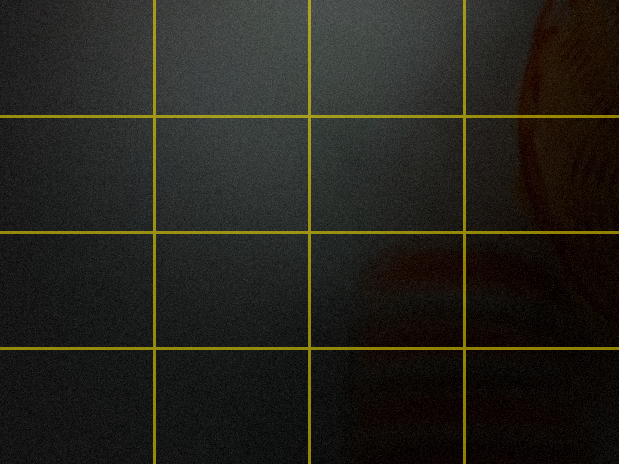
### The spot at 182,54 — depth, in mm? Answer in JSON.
{"value_mm": 275}

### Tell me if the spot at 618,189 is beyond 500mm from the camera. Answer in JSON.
{"value": false}

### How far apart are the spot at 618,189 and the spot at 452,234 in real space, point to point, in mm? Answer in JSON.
{"value_mm": 49}

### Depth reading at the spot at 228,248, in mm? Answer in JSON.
{"value_mm": 244}

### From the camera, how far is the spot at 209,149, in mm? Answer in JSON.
{"value_mm": 260}

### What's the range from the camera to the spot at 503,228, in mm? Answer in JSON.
{"value_mm": 257}

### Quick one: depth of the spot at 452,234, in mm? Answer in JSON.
{"value_mm": 254}

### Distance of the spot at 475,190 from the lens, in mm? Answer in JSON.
{"value_mm": 263}

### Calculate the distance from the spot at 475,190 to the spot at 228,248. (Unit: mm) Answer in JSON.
{"value_mm": 81}

